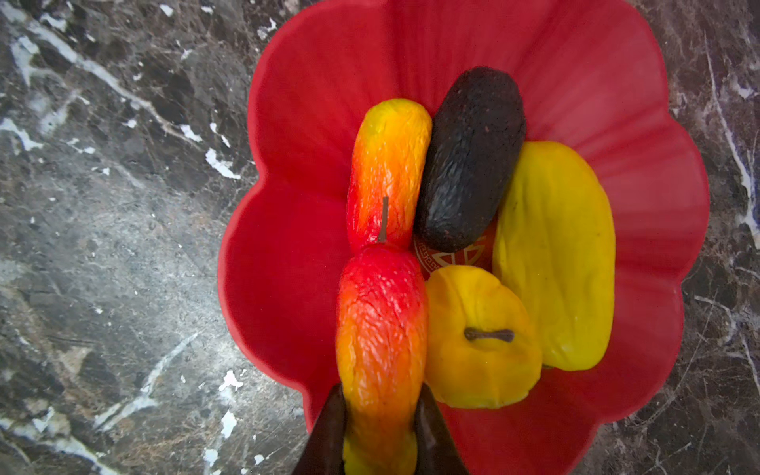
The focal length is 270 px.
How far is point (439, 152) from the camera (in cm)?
13.4
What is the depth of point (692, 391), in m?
0.226
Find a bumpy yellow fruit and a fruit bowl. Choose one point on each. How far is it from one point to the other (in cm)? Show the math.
Bumpy yellow fruit: at (555, 231), depth: about 13.7 cm
Fruit bowl: at (354, 53), depth: about 12.4 cm
Offset in the image plane: about 12.8 cm
Depth offset = 13.7 - 12.4 = 1.3 cm
Total distance = sqrt(offset in the image plane^2 + depth offset^2) = sqrt(12.8^2 + 1.3^2) = 12.9 cm
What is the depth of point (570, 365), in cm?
14.0
